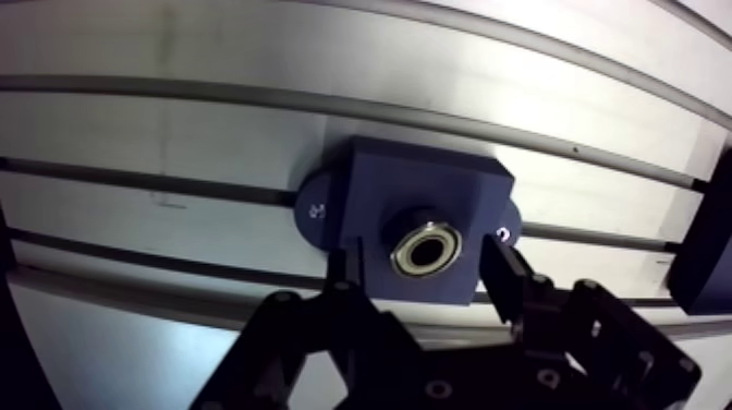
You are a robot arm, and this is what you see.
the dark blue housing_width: 0.08 metres.
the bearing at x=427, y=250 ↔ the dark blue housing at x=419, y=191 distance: 0.03 metres.
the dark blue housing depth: 0.18 metres.
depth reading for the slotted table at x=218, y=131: 0.19 metres.
